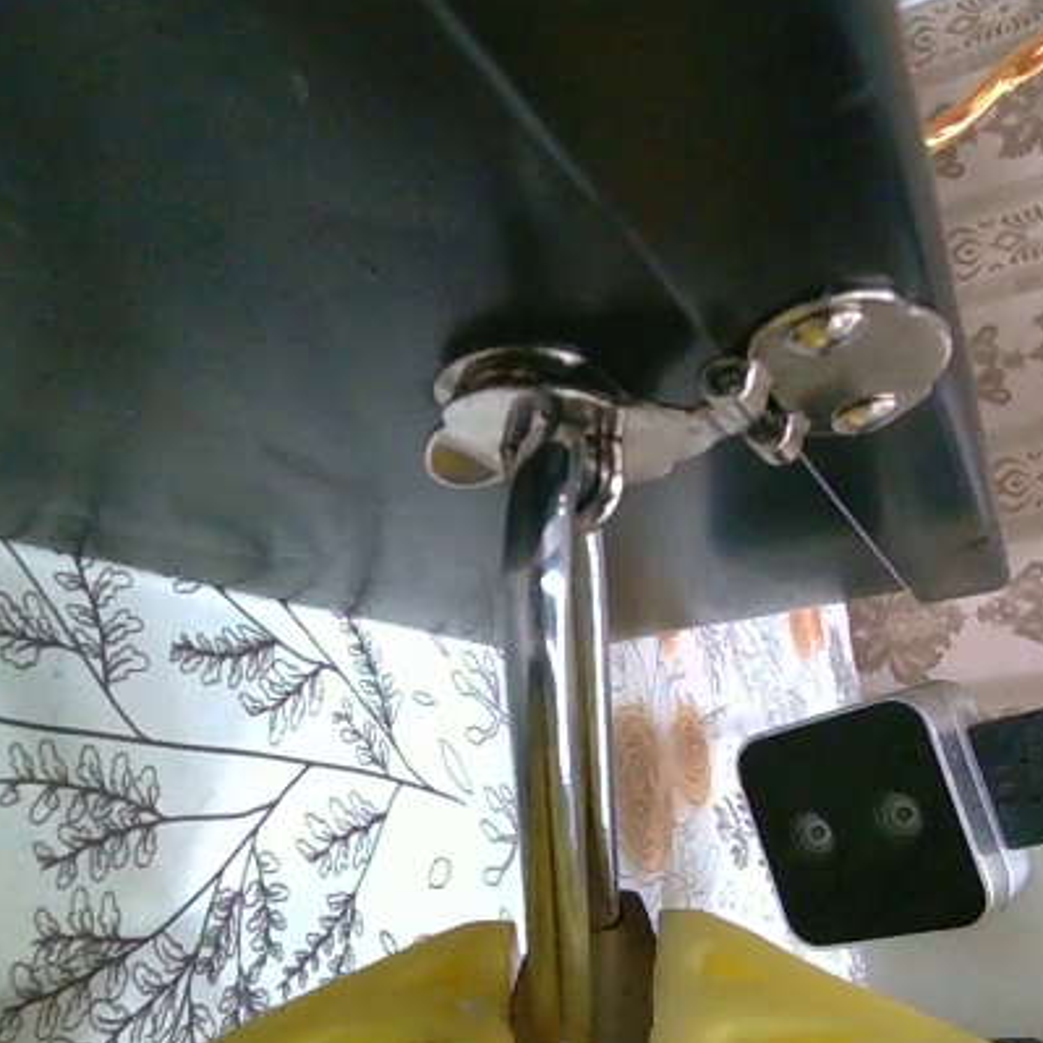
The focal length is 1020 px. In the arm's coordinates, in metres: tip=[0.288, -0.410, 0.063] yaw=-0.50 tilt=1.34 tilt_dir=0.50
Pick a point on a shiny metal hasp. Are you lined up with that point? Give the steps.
Shiny metal hasp: at (521, 390)
Where the gripper would land if it went straight down: (217, 1002)
Error right in the image ≈ -0.044 m (measured in the arm's xy plane; from this camera angle, the point appears right of the landing spot)
Error up in the image ≈ 0.030 m
Image right, in the arm's axes = (cos(yaw), sin(yaw)) = (cos(-0.50), sin(-0.50)) = (0.878, -0.479)
Image up, in the arm's axes = (-sin(yaw), cos(yaw)) = (0.479, 0.878)
Move = error right × image right + error up × image up = -0.044 × (0.878, -0.479) + 0.030 × (0.479, 0.878) = (-0.024, 0.047) m
New position = tip + move = (0.288, -0.410) + (-0.024, 0.047) = (0.264, -0.363) m
Distance to move = √((-0.024)² + 0.047²) = 0.053 m
Lined up (within 0.02 m)? 0.053 ≥ 0.02, so no
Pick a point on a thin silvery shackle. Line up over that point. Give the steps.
Thin silvery shackle: at (558, 680)
Where the gripper would land if it went straight down: (217, 1002)
Error right in the image ≈ -0.038 m (measured in the arm's xy plane; from this camera angle, the point appears right of the landing spot)
Error up in the image ≈ 0.011 m
Image right, in the arm's axes = (cos(yaw), sin(yaw)) = (cos(-0.50), sin(-0.50)) = (0.878, -0.479)
Image up, in the arm's axes = (-sin(yaw), cos(yaw)) = (0.479, 0.878)
Move = error right × image right + error up × image up = -0.038 × (0.878, -0.479) + 0.011 × (0.479, 0.878) = (-0.028, 0.028) m
New position = tip + move = (0.288, -0.410) + (-0.028, 0.028) = (0.260, -0.382) m
Distance to move = √((-0.028)² + 0.028²) = 0.040 m
Already lined up (within 0.02 m)? 0.040 ≥ 0.02, so no
